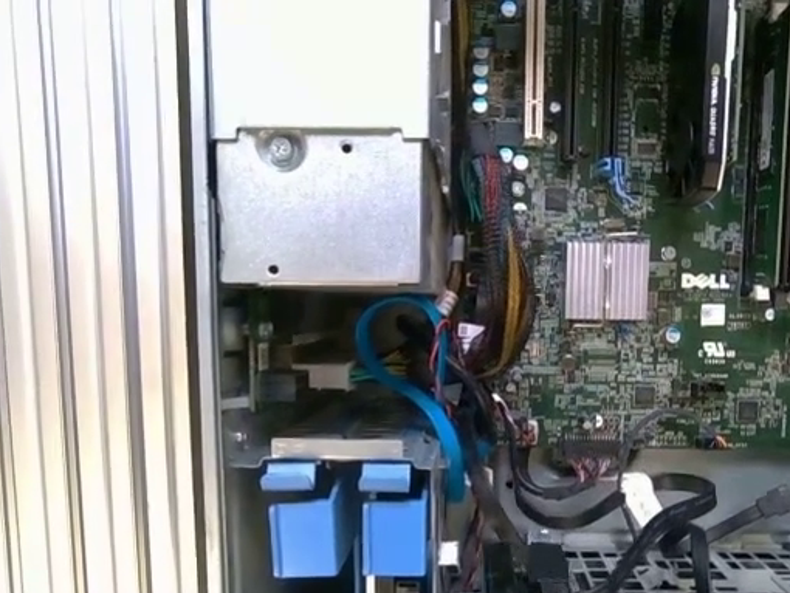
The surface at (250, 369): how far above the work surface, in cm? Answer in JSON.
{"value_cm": 13.9}
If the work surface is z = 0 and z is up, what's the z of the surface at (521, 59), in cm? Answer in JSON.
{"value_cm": 2.2}
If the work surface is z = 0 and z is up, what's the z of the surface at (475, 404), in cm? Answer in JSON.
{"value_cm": 8.8}
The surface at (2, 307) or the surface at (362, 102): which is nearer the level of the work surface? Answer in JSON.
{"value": "surface at (2, 307)"}
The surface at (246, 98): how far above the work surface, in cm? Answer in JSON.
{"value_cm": 16.3}
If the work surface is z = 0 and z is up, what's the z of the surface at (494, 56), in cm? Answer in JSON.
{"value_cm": 2.0}
